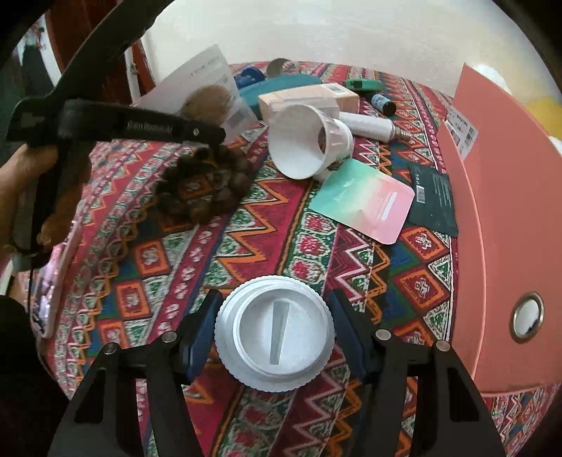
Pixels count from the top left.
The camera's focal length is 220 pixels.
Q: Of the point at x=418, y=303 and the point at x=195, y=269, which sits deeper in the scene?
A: the point at x=195, y=269
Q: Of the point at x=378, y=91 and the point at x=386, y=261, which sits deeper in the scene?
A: the point at x=378, y=91
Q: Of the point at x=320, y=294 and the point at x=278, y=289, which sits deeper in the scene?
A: the point at x=320, y=294
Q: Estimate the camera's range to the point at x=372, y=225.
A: 0.156 meters
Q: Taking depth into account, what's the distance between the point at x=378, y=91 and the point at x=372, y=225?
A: 0.294 meters
